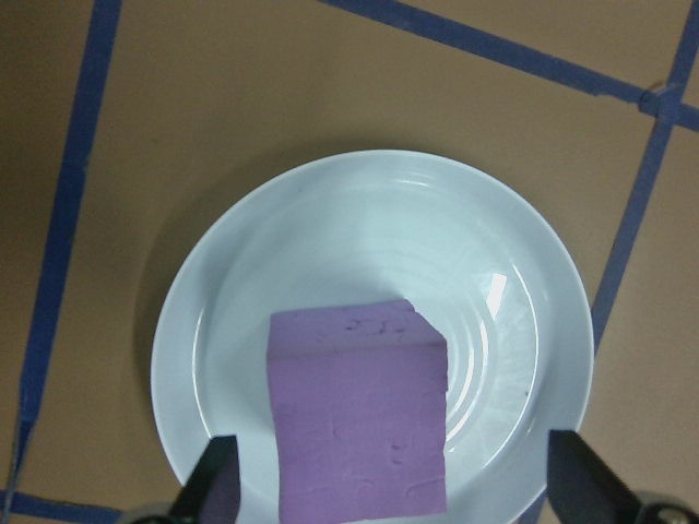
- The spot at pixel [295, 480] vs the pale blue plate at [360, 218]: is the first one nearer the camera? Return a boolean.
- True
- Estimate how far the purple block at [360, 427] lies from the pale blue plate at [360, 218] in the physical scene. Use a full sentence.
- The pale blue plate at [360, 218] and the purple block at [360, 427] sit about 88 mm from each other.
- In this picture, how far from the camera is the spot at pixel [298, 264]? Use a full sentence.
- In camera coordinates, the spot at pixel [298, 264] has a depth of 216 mm.
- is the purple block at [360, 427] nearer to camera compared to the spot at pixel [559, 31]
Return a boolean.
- True
